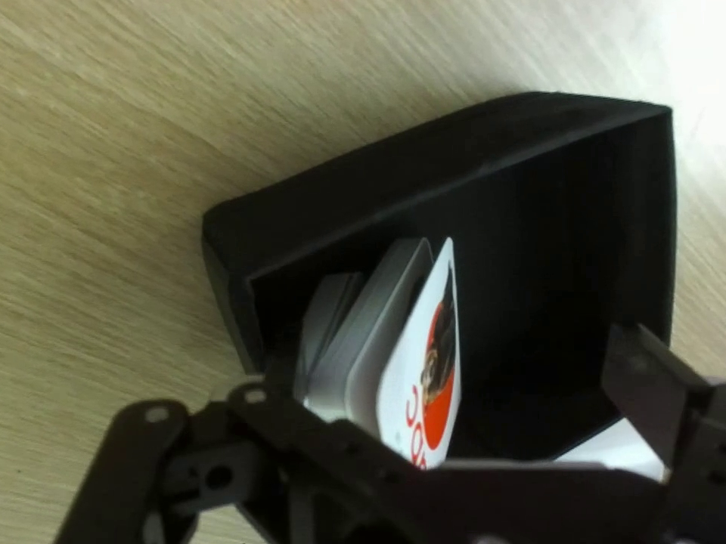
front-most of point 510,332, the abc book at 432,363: the abc book at 432,363
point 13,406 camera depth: 0.208 m
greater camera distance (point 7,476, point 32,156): point 7,476
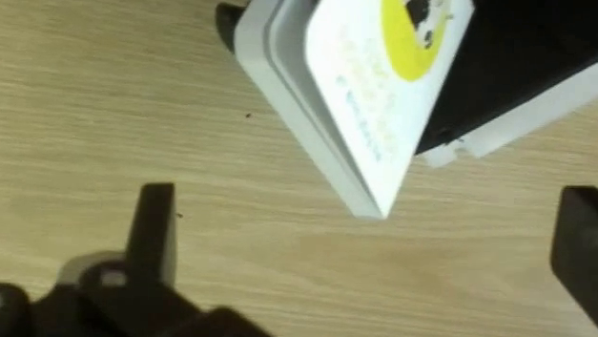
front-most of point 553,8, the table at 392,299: point 553,8
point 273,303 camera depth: 0.423 m
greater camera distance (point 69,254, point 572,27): point 69,254
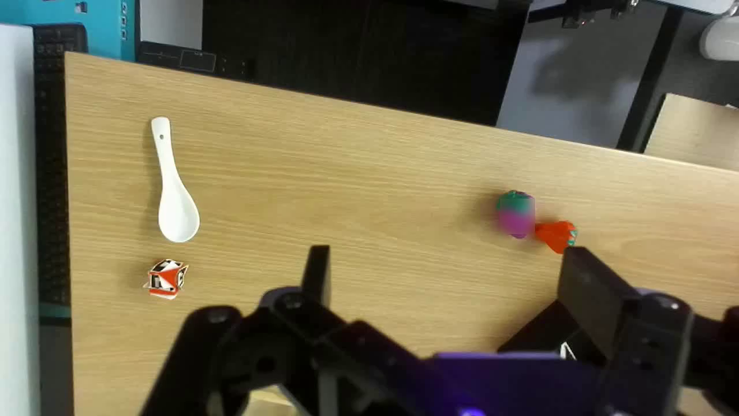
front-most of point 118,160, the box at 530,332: point 118,160
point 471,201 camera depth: 0.570 m
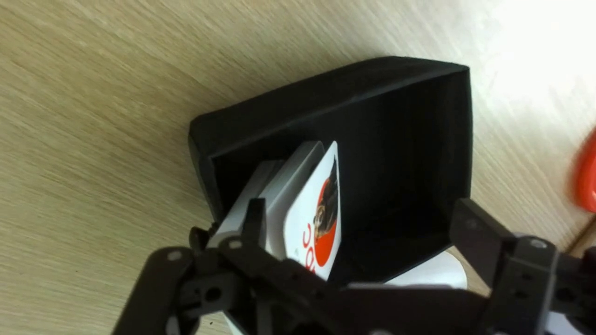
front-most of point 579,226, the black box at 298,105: the black box at 298,105
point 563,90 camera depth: 0.341 m
